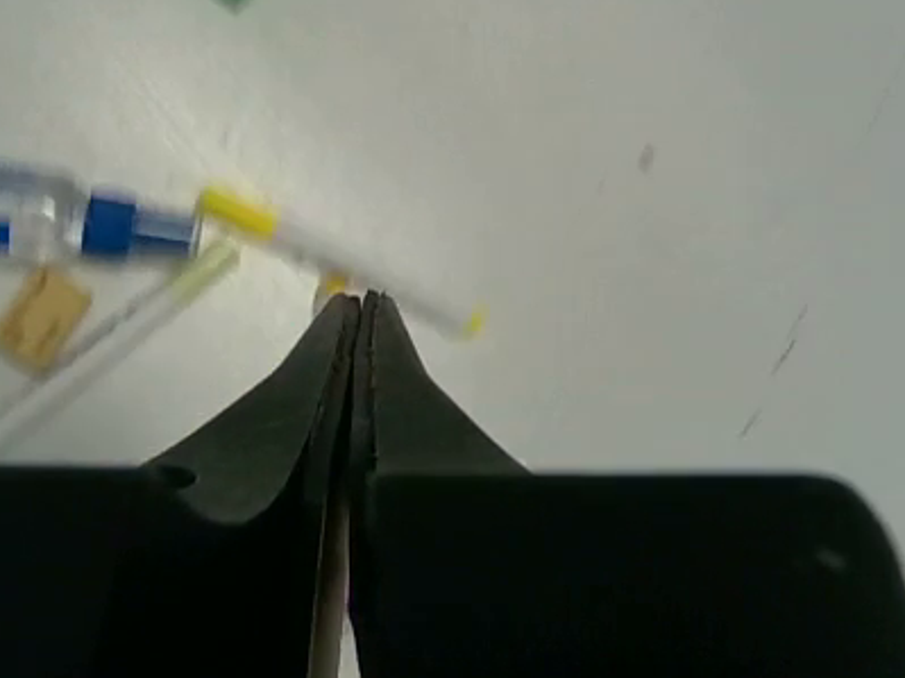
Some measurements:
Compute the real length of the small tan eraser. A rough figure will do. Answer: About 32 mm.
Teleop here, how wide is the small tan eraser so I can set the jaws? A rough figure will do. Answer: About 23 mm.
How far away from the viewer does the small tan eraser sit? A rough figure will do. Answer: About 313 mm.
